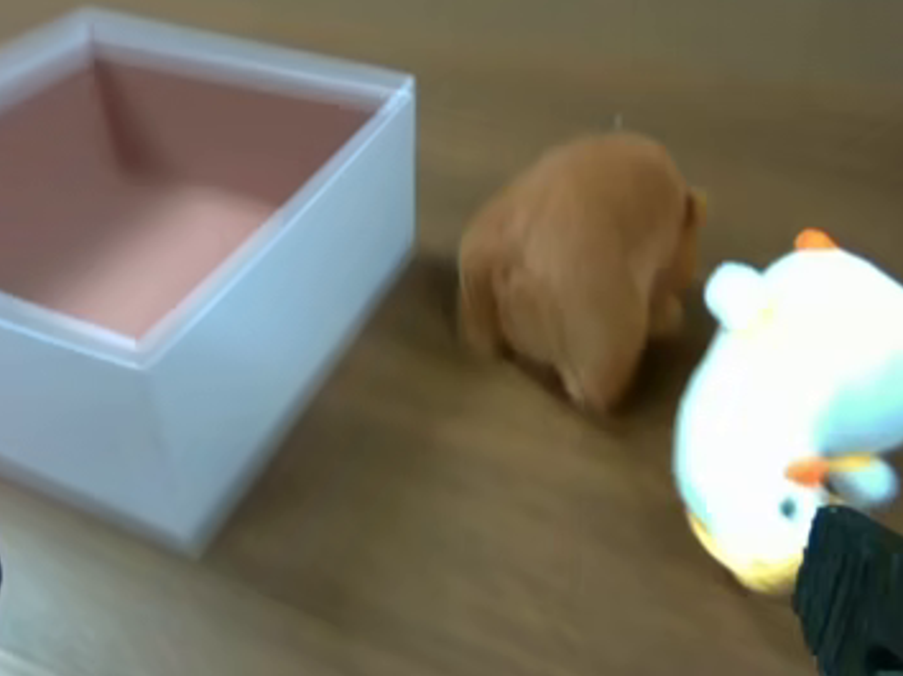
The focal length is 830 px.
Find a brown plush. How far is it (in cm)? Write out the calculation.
Pixel: (582, 238)
Edges: (528, 361), (647, 139)
Apparent size = sqrt((647 - 528)^2 + (361 - 139)^2) = 252 px
Physical size: about 10.3 cm
Depth = focal length * physical size / apparent size = 830 * 10.3 / 252 = 33.9 cm
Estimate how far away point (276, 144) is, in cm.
41.7
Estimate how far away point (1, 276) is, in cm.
39.3
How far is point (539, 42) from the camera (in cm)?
63.6
